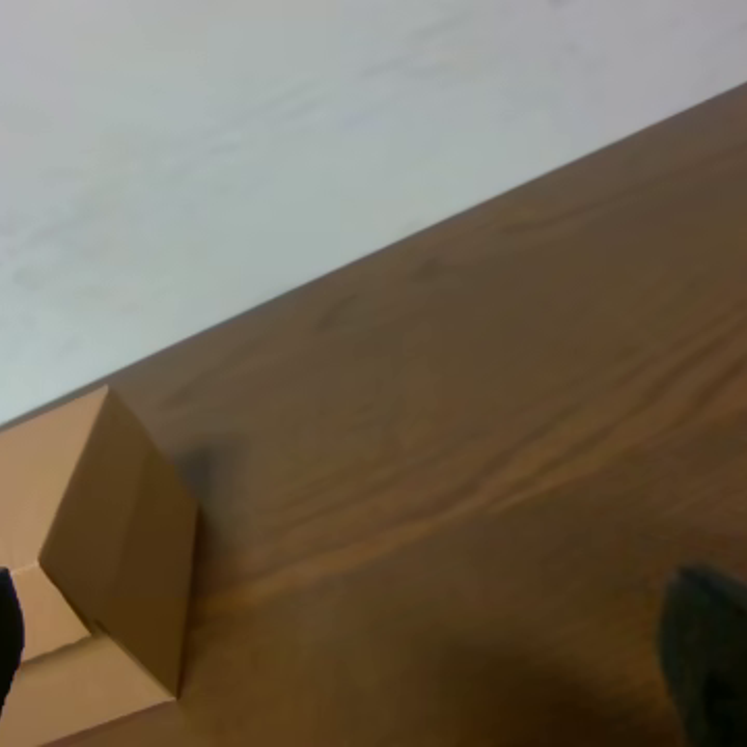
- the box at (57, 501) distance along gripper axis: 16.4 centimeters
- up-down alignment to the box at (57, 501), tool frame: 9.8 centimeters down
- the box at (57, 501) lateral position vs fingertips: 11.9 centimeters left
